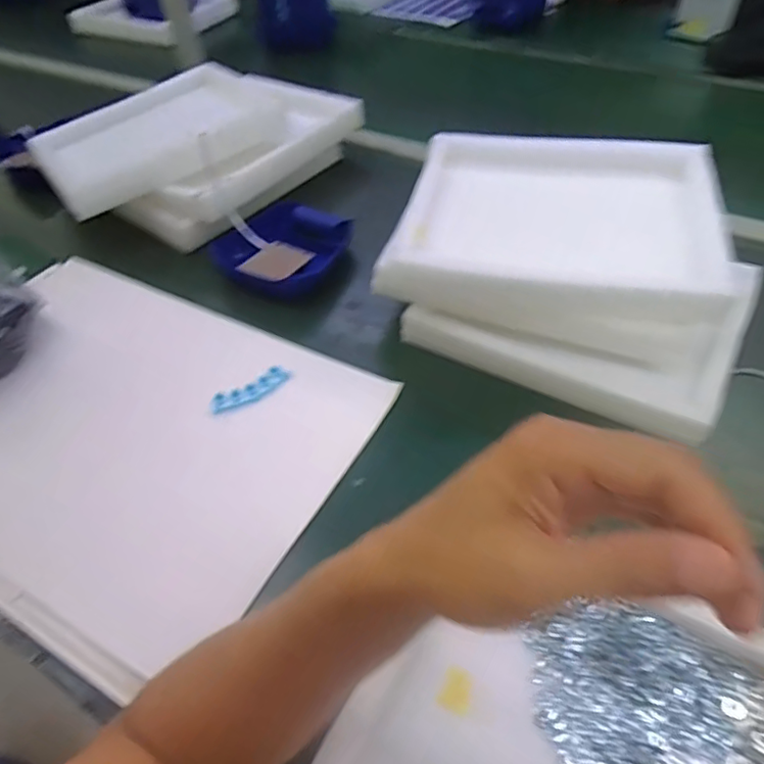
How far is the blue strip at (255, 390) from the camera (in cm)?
68.8
